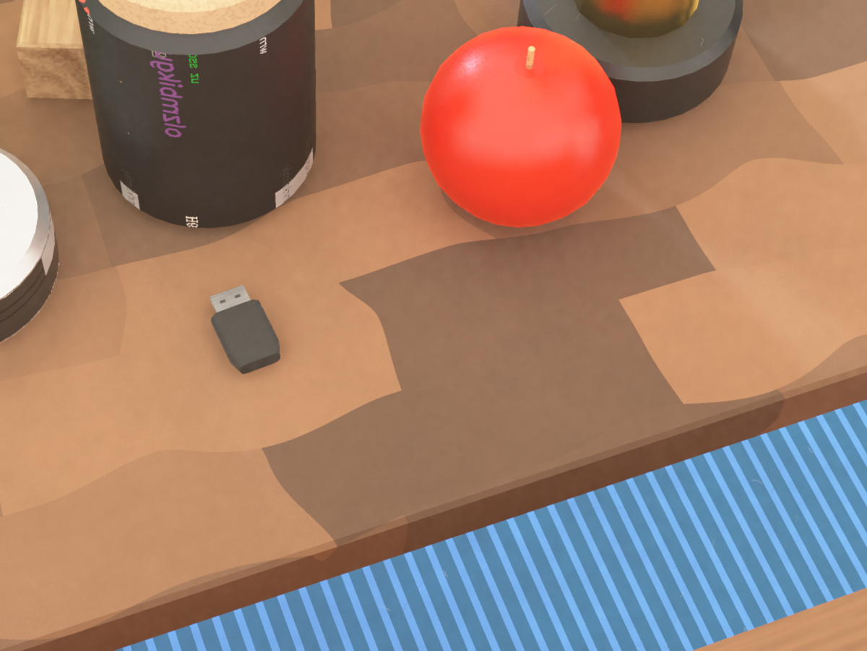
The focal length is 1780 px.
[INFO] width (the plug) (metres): 0.021
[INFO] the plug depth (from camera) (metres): 0.680
